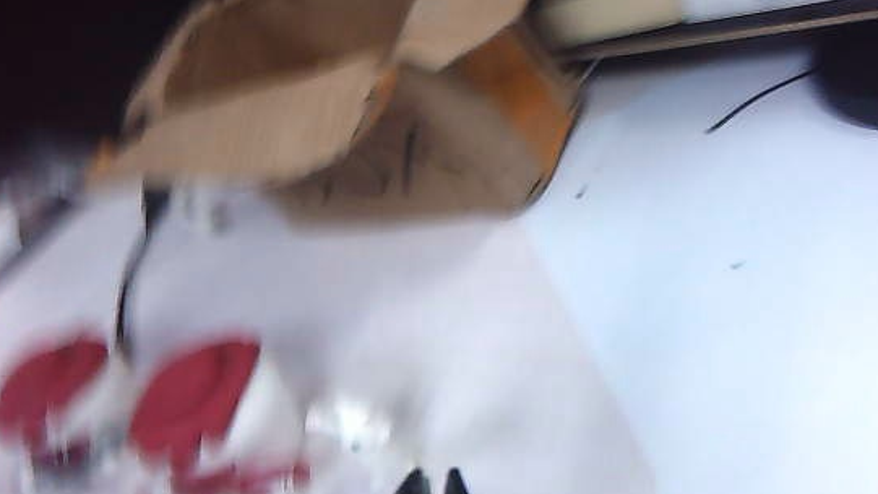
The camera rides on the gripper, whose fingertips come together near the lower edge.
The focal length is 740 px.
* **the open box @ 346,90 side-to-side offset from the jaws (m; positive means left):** 0.07
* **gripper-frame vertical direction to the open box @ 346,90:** down
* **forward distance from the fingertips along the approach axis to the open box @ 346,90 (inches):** 10
